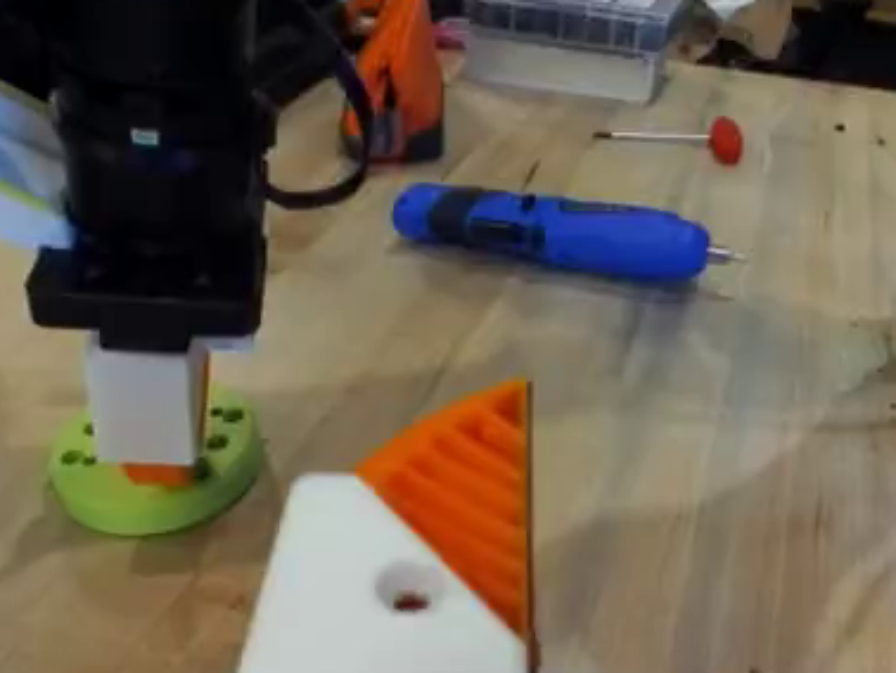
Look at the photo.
- Does the blue screwdriver fit in 4 in of space side to side? Answer yes or no.
- Yes.
- Guess the length of the blue screwdriver. (Unit: inches) Reply in plain English.
- The actual length of the blue screwdriver is close to 8 in.
- Along the viewing direction, how far away is the blue screwdriver? (Unit: inches) Reply in plain English.
- The blue screwdriver appears at a camera distance of 21 in.
- Say the depth of the green disc. (Unit: inches) Reply in plain English.
- The green disc is at a depth of 14 in.
